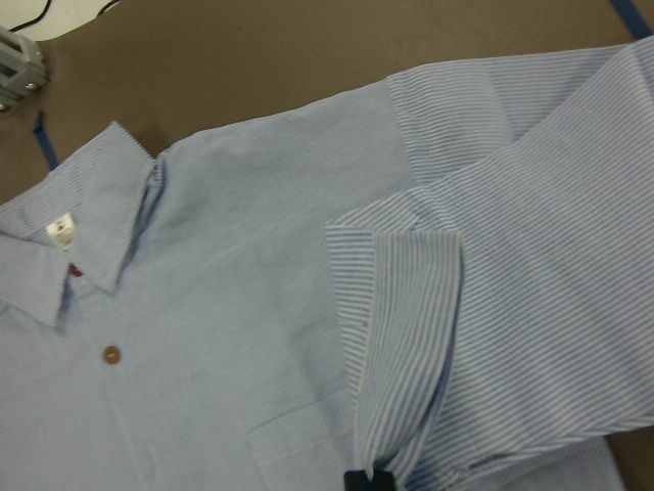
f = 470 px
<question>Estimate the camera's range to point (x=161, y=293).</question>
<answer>Point (x=161, y=293) sits about 335 mm away.</answer>
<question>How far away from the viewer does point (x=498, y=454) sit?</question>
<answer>I'd estimate 209 mm.</answer>
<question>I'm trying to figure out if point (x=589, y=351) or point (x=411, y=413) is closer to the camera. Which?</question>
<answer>point (x=411, y=413)</answer>
